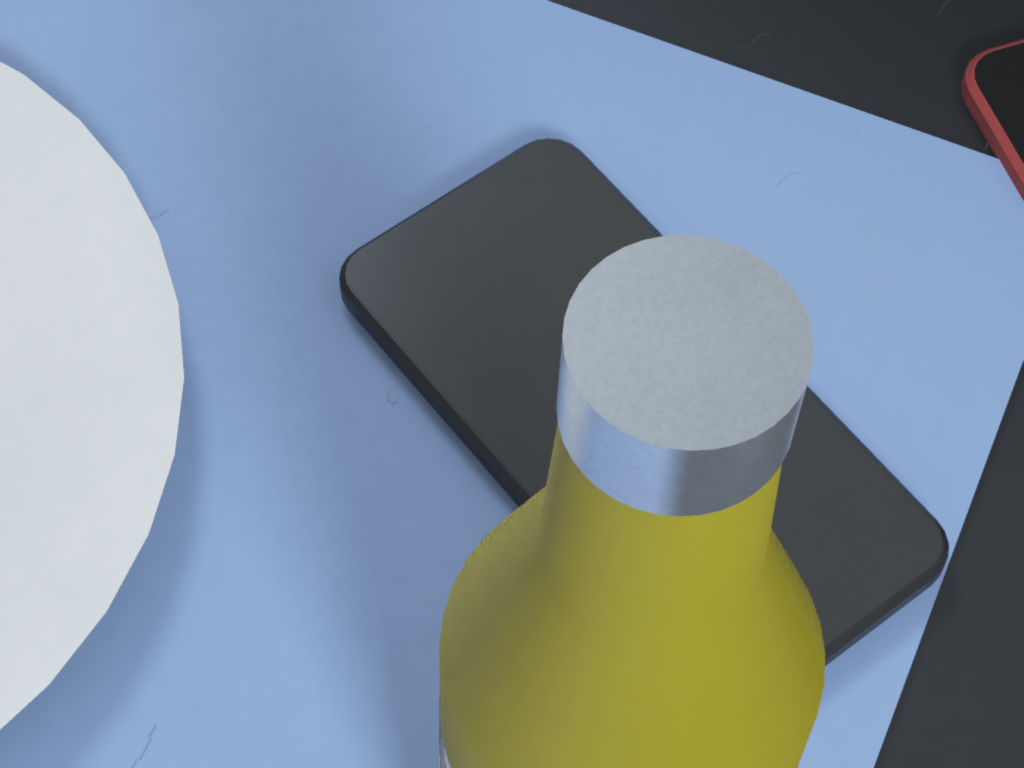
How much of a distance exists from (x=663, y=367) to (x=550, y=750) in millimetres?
83

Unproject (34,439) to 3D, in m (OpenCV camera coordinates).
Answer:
(-0.109, 0.013, 0.508)

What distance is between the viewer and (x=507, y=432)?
20.23 inches

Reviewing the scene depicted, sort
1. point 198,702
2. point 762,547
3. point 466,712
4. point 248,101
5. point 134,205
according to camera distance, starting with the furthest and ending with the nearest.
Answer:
point 248,101
point 134,205
point 198,702
point 466,712
point 762,547

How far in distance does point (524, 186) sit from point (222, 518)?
0.112 metres

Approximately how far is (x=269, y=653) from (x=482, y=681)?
171mm

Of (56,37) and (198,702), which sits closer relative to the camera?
(198,702)

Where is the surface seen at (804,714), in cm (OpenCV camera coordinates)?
(4.4, 5.0, 33.7)

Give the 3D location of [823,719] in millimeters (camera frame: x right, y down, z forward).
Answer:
(68, 73, 489)

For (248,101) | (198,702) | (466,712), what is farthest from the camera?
(248,101)

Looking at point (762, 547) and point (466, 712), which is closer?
point (762, 547)

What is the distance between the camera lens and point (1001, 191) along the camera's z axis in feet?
1.841

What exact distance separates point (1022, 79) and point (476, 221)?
0.482ft

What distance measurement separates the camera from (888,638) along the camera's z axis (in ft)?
1.638

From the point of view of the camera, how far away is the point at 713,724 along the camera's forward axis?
0.319 metres

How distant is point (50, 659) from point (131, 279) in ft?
0.318

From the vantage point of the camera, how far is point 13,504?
500 mm

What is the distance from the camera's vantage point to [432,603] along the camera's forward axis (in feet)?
1.643

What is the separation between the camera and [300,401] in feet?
1.725

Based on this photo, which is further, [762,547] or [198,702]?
[198,702]

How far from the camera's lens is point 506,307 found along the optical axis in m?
0.531

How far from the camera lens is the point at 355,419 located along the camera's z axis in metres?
0.524
